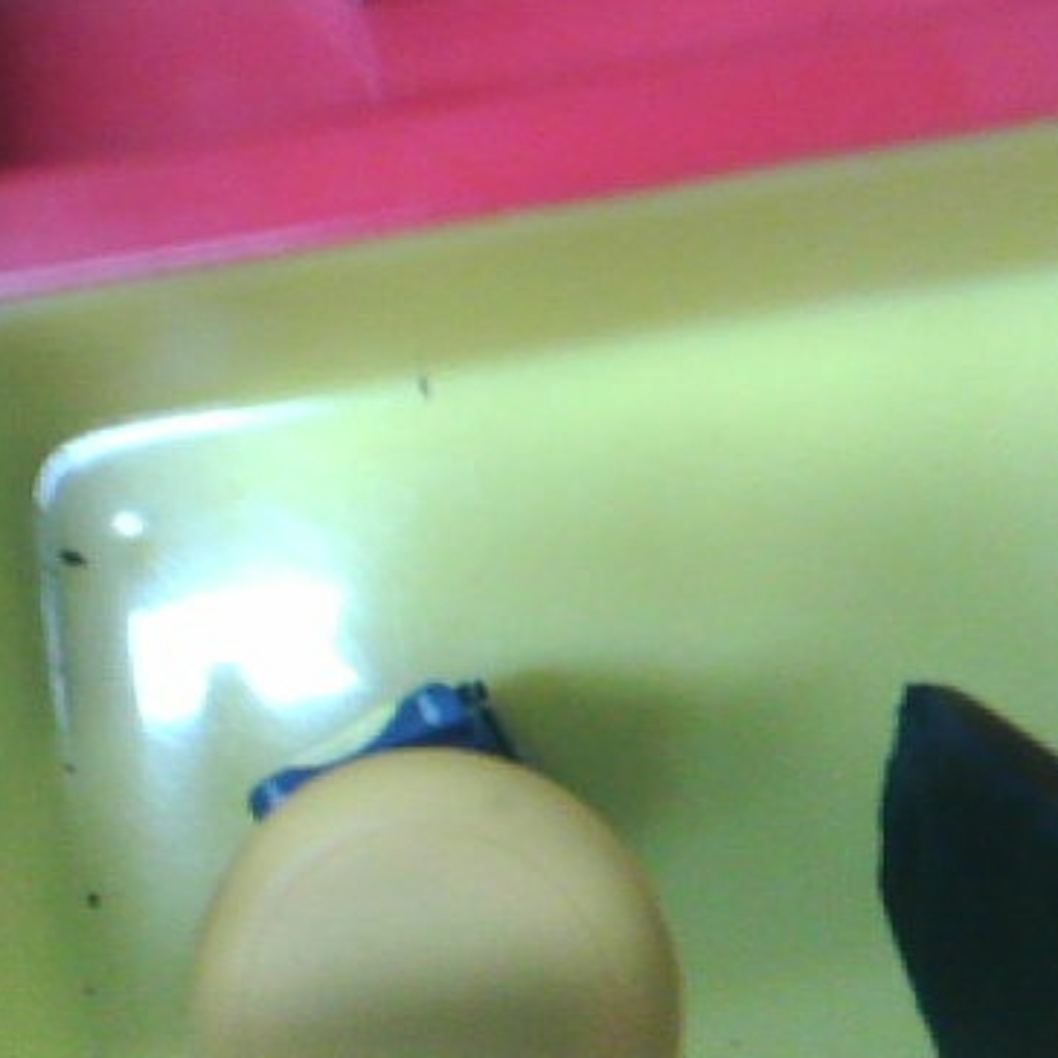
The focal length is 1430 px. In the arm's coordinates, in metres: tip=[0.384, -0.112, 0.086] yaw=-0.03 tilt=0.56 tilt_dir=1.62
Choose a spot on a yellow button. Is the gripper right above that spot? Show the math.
Yellow button: at (440, 963)
Where the gripper would land: (432, 812)
Offset right in the image ≈ 0.000 m
Offset up in the image ≈ -0.010 m
Image right, in the arm's axes = (cos(yaw), sin(yaw)) = (cos(-0.03), sin(-0.03)) = (1.000, -0.030)
Image up, in the arm's axes = (-sin(yaw), cos(yaw)) = (0.030, 1.000)
Move = offset right * image right + offset up * image up = 0.000 * (1.000, -0.030) + (-0.010) * (0.030, 1.000) = (0.000, -0.010) m
Target = tip + move = (0.384, -0.112) + (0.000, -0.010) = (0.384, -0.122) m
Length of the move = sqrt(0.000^2 + (-0.010)^2) = 0.010 m
Lined up (within 0.02 m)? 0.010 < 0.02, so yes
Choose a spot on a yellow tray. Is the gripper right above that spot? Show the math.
Yellow tray: at (704, 466)
Where the gripper would land: (432, 812)
Offset right in the image ≈ 0.034 m
Offset up in the image ≈ 0.038 m
Image right, in the arm's axes = (cos(yaw), sin(yaw)) = (cos(-0.03), sin(-0.03)) = (1.000, -0.030)
Image up, in the arm's axes = (-sin(yaw), cos(yaw)) = (0.030, 1.000)
Move = offset right * image right + offset up * image up = 0.034 * (1.000, -0.030) + 0.038 * (0.030, 1.000) = (0.035, 0.037) m
Target = tip + move = (0.384, -0.112) + (0.035, 0.037) = (0.419, -0.075) m
Length of the move = sqrt(0.035^2 + 0.037^2) = 0.051 m
Lined up (within 0.02 m)? 0.051 >= 0.02, so no
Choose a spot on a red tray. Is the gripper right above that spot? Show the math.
Red tray: at (45, 62)
Where the gripper would land: (432, 812)
Offset right in the image ≈ -0.053 m
Offset up in the image ≈ 0.095 m
Image right, in the arm's axes = (cos(yaw), sin(yaw)) = (cos(-0.03), sin(-0.03)) = (1.000, -0.030)
Image up, in the arm's axes = (-sin(yaw), cos(yaw)) = (0.030, 1.000)
Move = offset right * image right + offset up * image up = -0.053 * (1.000, -0.030) + 0.095 * (0.030, 1.000) = (-0.050, 0.097) m
Target = tip + move = (0.384, -0.112) + (-0.050, 0.097) = (0.334, -0.015) m
Length of the move = sqrt((-0.050)^2 + 0.097^2) = 0.109 m
Lined up (within 0.02 m)? 0.109 >= 0.02, so no
